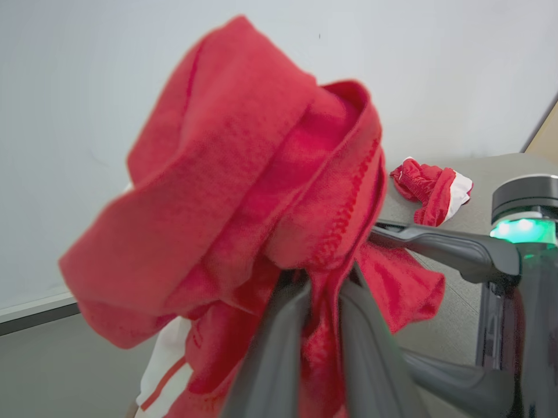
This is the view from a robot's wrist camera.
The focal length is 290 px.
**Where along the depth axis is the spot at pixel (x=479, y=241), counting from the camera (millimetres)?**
121 mm

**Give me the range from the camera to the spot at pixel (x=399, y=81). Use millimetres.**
734 mm

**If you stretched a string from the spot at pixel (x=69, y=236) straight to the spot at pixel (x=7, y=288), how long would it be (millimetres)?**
158 mm

